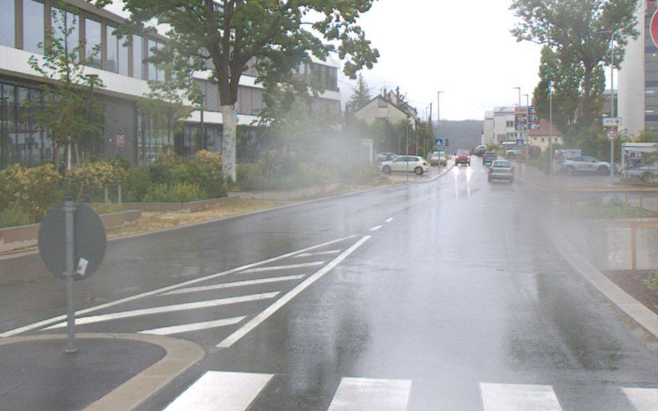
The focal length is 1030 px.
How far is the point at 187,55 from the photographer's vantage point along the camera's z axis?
40.3m

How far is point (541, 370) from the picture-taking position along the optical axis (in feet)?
24.6

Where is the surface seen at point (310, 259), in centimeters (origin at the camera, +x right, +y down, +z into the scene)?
(-28, 77, 1535)

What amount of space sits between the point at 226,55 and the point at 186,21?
242 cm

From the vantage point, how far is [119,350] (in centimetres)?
773

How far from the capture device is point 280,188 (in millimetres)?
35560

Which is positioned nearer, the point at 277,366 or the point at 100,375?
the point at 100,375

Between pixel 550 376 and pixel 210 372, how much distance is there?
7.90 feet

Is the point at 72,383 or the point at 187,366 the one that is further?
the point at 187,366

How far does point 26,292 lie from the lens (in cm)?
1728

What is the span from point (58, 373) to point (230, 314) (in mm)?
3043

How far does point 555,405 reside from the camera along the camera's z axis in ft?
21.5

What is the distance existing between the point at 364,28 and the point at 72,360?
3409 cm

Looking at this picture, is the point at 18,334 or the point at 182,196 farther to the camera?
the point at 182,196

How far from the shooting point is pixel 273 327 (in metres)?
9.18

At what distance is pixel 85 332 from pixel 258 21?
112 feet

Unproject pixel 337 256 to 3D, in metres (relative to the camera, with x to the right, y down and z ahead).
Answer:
(0.13, 0.74, 15.54)

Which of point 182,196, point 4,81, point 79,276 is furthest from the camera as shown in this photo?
point 4,81

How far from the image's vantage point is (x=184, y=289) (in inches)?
454

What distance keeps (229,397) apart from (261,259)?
8.40 m

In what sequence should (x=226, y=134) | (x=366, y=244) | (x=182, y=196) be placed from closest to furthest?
(x=366, y=244), (x=182, y=196), (x=226, y=134)

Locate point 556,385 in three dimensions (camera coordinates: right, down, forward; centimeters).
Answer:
(155, 117, 702)

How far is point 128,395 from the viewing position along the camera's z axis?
649 cm
